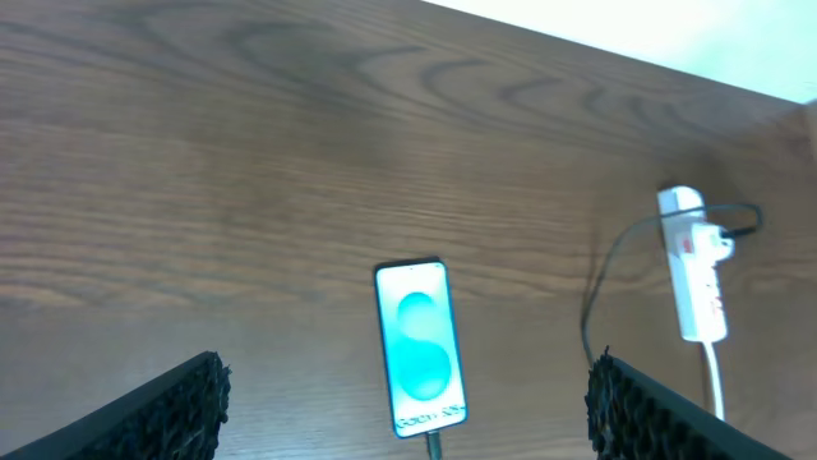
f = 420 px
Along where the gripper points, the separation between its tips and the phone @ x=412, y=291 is 267 millimetres.
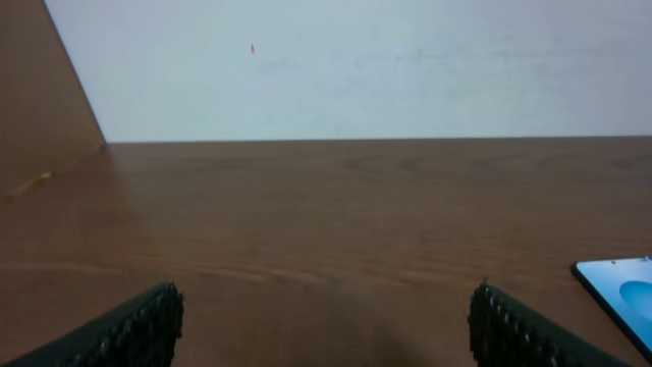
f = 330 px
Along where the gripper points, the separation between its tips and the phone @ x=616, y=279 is 154 millimetres.
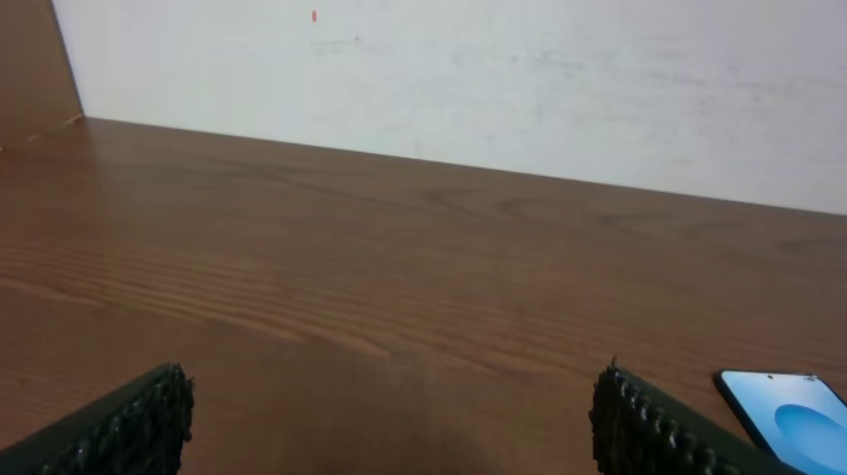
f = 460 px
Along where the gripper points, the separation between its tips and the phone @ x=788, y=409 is 144 millimetres.
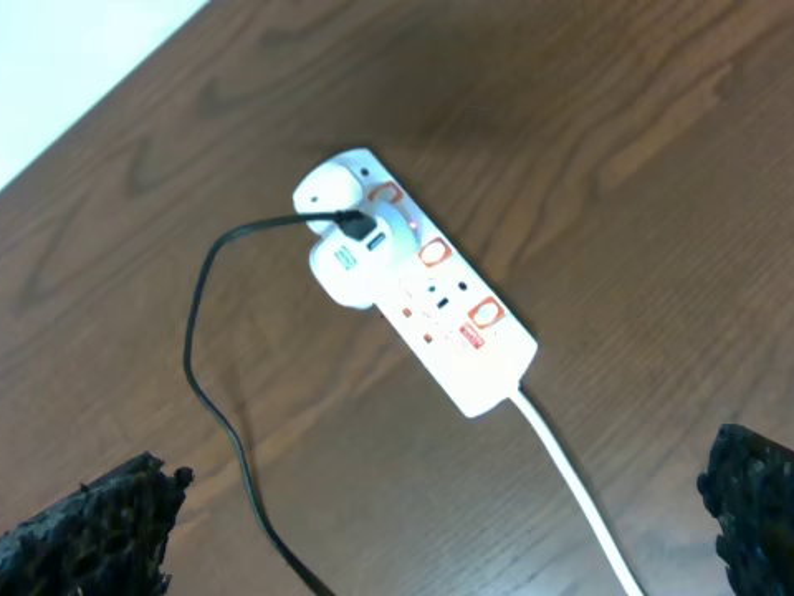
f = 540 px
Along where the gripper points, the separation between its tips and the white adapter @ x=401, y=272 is 260 millimetres.
